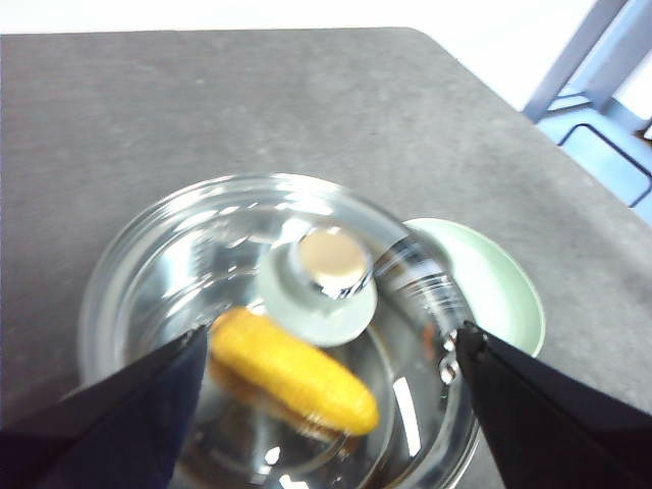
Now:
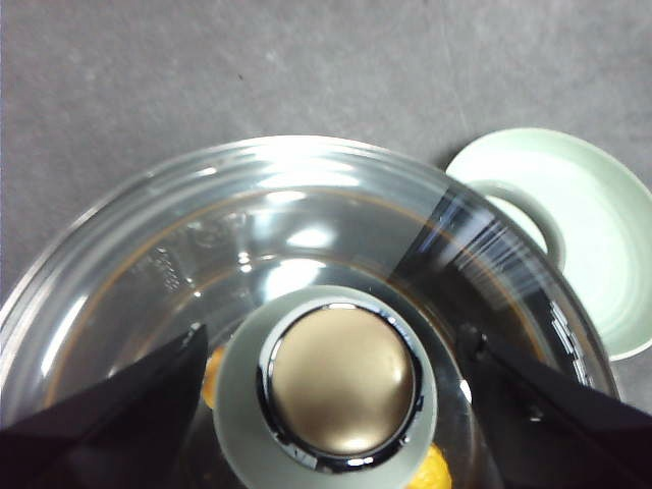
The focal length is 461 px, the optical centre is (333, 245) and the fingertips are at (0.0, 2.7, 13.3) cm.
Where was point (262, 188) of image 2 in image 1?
[275, 206]
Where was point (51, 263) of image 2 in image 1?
[136, 226]
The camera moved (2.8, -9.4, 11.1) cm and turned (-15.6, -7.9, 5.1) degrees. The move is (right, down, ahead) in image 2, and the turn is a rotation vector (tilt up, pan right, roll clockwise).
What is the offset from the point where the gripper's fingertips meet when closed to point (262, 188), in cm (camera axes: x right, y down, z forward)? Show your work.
In image 1: (275, 206)
Lens distortion: small
With the camera's turn undone = (275, 206) rotated by (15.6, 7.9, -5.1) degrees = (328, 77)
Shift in y = 77 - 188 = -111 px
Pixels from centre = 77 - 245 = -168 px
Depth = (focal length * move down - pixels from centre * move ahead) / shift = (461 * (-9.4) - (-168) * 11.1) / (-111) = (-4333.4 - (-1864.8)) / (-111) = -2468.6 / (-111) = 22.2 cm
Right of the camera = (x - centre x) * depth / focal length = (262 - 333) * 22.2 / 461 = -3.4 cm
Down from the camera = (y - centre y) * depth / focal length = (188 - 245) * 22.2 / 461 = -2.7 cm
Offset = (right, down, depth) - fingertips = (-3.4, -2.7, 22.2) - (0.0, 2.7, 13.3) = (-3.4, -5.4, 8.9) cm
Would the fingertips close on that exact spot? no
